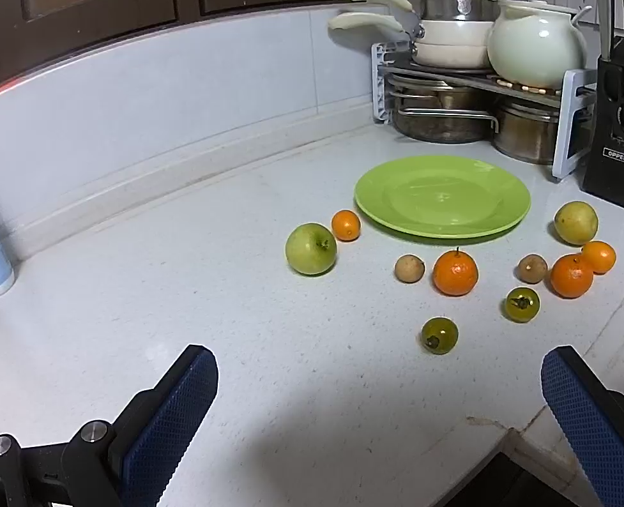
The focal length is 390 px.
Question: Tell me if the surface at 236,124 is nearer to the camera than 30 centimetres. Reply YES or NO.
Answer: NO

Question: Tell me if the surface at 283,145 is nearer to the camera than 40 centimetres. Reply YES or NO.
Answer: NO

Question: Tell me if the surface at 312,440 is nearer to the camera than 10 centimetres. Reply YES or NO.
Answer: NO

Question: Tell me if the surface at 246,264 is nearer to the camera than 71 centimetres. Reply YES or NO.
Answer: YES

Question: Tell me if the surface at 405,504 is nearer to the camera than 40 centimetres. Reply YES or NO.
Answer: YES

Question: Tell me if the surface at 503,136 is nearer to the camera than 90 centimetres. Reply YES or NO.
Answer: YES

